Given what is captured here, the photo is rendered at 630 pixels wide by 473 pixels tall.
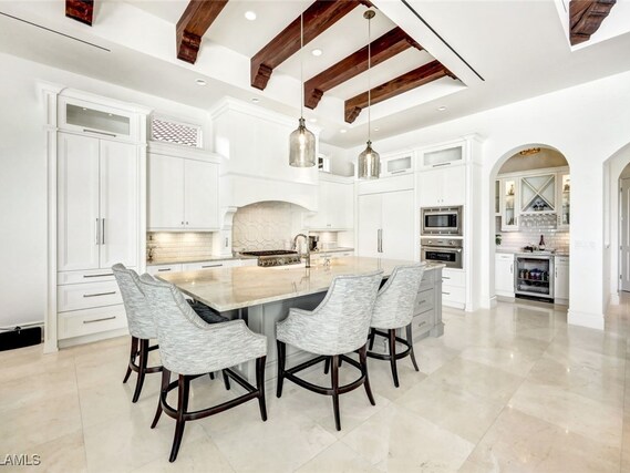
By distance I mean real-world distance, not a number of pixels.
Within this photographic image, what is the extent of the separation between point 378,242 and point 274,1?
4059 millimetres

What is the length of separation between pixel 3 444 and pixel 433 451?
8.12ft

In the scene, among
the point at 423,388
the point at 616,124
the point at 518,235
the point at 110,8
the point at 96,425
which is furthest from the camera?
the point at 518,235

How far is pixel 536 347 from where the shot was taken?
314 cm

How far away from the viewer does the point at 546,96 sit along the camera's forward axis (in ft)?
13.6

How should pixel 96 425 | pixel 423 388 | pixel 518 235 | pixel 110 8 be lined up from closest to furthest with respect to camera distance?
pixel 96 425 < pixel 423 388 < pixel 110 8 < pixel 518 235

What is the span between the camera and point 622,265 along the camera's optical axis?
5.69m

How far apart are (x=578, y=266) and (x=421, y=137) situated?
316 cm

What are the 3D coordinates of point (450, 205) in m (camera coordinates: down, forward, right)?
(-0.49, 4.69, 2.13)

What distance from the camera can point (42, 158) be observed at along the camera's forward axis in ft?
11.1

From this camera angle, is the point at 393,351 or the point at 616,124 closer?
the point at 393,351

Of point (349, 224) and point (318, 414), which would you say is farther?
point (349, 224)

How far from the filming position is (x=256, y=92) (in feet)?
13.2

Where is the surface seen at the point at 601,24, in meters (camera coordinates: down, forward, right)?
(-2.13, 2.99, 2.90)

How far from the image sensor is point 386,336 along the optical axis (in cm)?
288

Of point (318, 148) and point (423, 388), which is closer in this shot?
point (423, 388)

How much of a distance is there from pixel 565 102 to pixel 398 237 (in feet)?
9.76

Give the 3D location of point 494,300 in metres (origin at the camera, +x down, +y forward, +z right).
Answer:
(1.05, 4.85, 2.93)

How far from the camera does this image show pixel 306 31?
3.07 meters

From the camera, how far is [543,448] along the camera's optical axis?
169cm

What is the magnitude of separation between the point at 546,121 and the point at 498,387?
12.4 feet

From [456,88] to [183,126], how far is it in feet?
12.9

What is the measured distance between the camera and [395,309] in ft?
7.75
